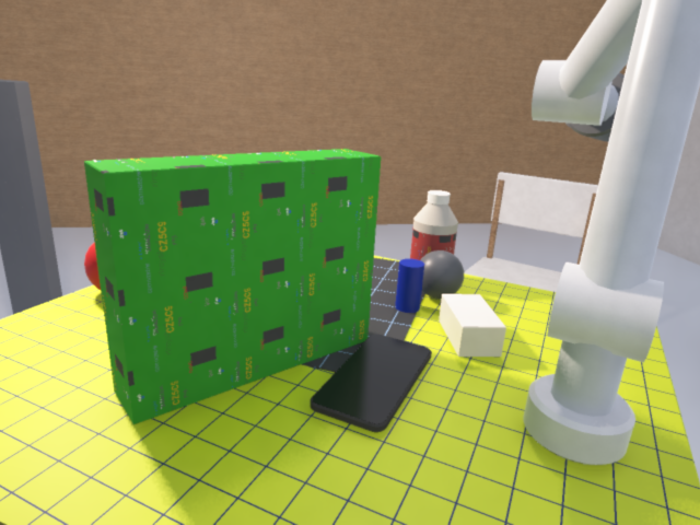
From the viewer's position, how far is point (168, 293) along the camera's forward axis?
1.228 feet

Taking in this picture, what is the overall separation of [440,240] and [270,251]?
0.32m

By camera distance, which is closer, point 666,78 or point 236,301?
point 666,78

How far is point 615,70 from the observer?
0.44 meters

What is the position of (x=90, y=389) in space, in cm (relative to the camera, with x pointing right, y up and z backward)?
(-22.8, -11.2, -43.1)

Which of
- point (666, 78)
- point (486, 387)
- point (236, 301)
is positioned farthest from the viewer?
point (486, 387)

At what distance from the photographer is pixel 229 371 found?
43.2cm

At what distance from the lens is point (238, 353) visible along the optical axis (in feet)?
1.42

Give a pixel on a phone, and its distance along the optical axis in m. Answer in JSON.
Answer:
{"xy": [372, 383], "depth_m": 0.447}

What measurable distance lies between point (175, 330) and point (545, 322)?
44.1 centimetres

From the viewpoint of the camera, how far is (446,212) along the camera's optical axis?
0.67 metres

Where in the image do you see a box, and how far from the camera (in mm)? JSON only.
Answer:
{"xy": [230, 267], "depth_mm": 401}

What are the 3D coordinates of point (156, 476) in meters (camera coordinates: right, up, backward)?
(-0.135, -0.150, -0.343)

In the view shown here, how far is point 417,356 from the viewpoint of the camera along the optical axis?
49.7 centimetres

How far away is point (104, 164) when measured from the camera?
1.146 feet

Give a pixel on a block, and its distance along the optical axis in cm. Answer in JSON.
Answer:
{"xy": [471, 325], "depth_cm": 50.9}

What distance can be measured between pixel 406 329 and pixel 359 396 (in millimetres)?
156

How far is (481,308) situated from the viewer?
0.55 metres

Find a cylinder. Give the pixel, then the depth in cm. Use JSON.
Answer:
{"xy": [409, 286], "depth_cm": 59.8}

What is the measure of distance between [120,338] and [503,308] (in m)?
0.46
